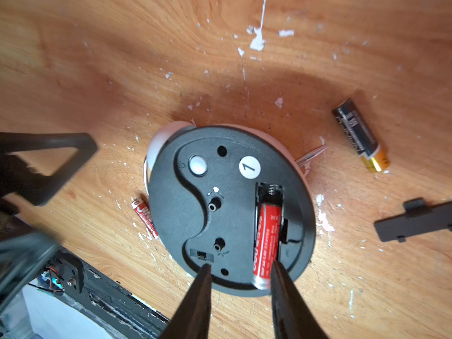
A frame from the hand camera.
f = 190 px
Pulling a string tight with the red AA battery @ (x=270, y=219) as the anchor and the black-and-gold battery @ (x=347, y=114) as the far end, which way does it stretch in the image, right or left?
right

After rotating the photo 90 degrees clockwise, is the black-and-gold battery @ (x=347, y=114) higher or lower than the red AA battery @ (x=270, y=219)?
lower

